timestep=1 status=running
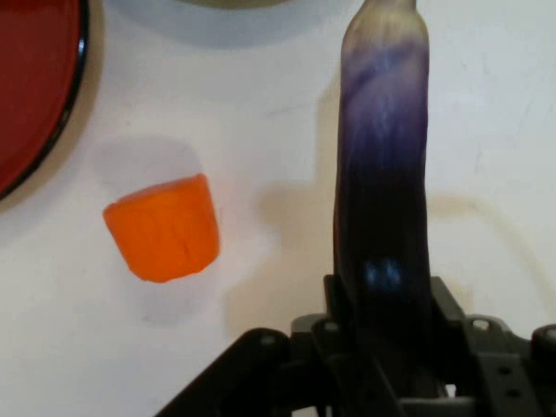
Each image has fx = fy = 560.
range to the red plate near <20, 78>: 349 mm.
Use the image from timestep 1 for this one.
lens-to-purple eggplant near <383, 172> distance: 155 mm.
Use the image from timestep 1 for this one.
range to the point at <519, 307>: 319 mm.
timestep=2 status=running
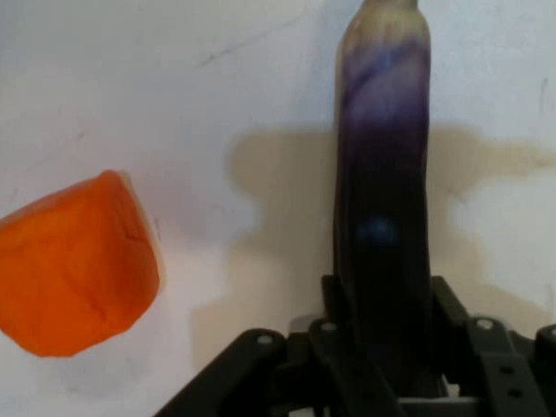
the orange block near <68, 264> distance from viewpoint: 181 mm.
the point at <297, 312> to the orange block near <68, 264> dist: 91 mm.
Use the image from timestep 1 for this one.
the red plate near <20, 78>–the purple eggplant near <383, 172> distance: 278 mm.
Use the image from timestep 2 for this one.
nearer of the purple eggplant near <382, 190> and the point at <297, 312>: The purple eggplant near <382, 190>.
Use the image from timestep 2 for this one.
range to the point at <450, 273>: 215 mm.
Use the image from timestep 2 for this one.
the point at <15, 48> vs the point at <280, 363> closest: The point at <280, 363>.
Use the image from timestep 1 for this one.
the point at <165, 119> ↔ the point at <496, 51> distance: 193 mm.
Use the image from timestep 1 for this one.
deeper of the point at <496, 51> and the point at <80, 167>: The point at <80, 167>.
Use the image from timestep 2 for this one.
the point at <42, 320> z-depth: 186 mm.
